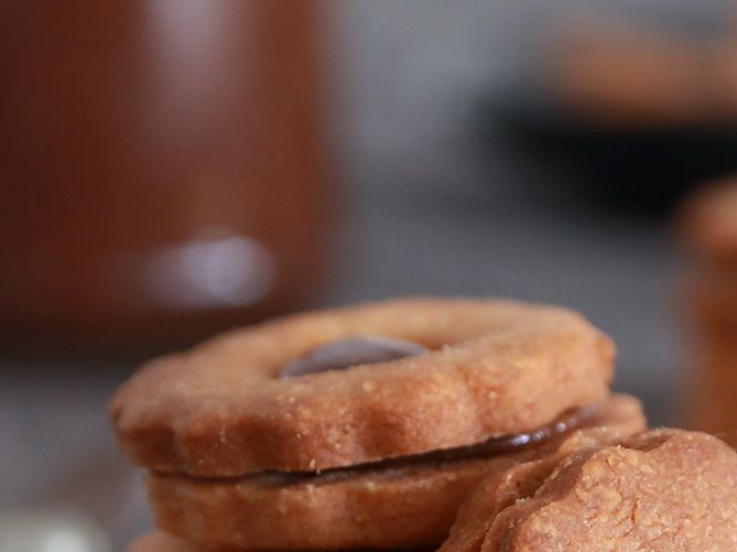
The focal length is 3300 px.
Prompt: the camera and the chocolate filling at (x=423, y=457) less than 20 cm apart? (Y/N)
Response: N

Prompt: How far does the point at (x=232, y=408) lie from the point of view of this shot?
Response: around 31.7 cm

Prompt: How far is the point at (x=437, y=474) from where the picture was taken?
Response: around 31.9 cm

